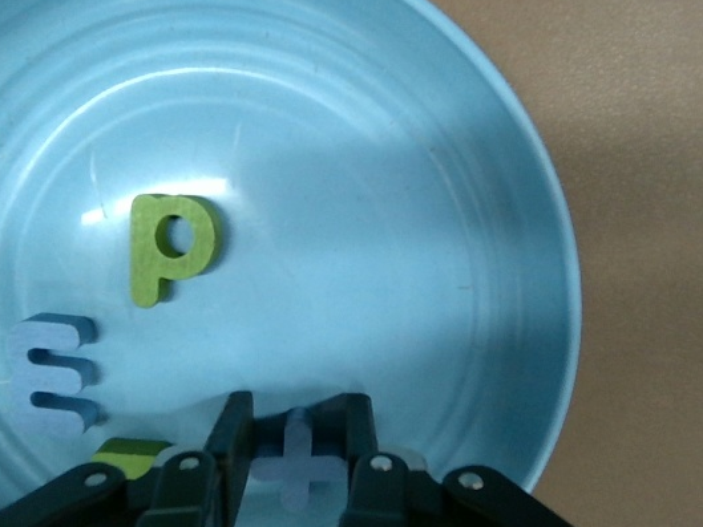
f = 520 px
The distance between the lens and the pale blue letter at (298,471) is 5.9 inches.
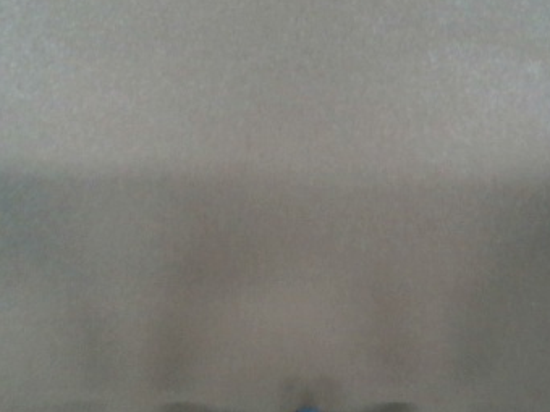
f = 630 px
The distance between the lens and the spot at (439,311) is 6.2 inches.
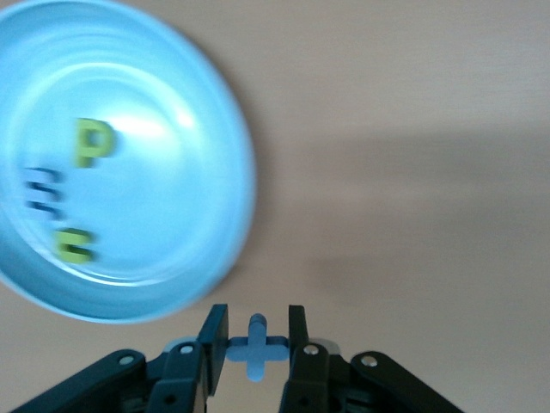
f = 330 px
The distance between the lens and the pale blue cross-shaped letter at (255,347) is 5.9 inches.
